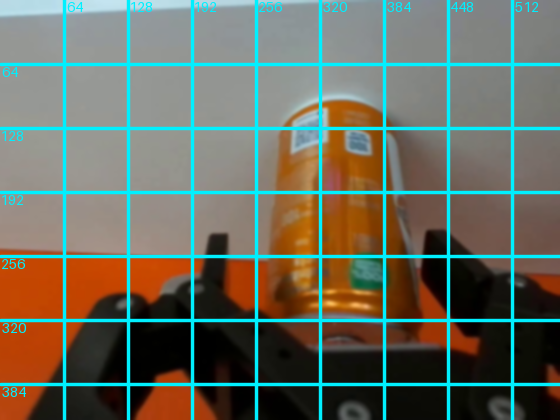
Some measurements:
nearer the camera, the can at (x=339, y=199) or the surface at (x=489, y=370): The surface at (x=489, y=370).
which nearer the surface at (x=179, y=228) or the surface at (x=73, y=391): The surface at (x=73, y=391).
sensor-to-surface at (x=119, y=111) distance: 8 in.
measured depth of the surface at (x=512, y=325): 4 in.
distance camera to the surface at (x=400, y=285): 6 in.
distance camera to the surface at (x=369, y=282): 6 in.
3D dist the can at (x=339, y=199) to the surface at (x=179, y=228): 6 in.
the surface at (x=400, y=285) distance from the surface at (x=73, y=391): 4 in.
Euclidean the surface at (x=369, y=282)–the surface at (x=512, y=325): 2 in.
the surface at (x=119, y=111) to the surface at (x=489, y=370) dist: 7 in.
